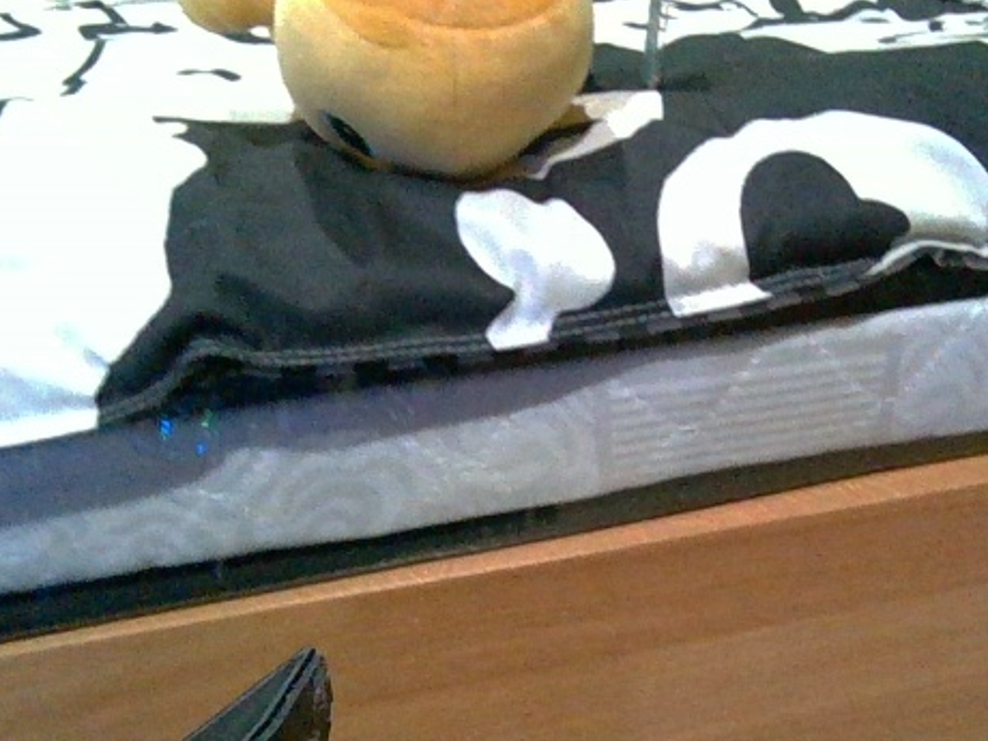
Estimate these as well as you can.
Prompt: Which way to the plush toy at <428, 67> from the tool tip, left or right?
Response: left

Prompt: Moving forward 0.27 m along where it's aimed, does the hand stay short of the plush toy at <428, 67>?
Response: no

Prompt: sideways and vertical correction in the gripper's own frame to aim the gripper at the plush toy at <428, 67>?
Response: left: 0.058 m; up: 0.053 m

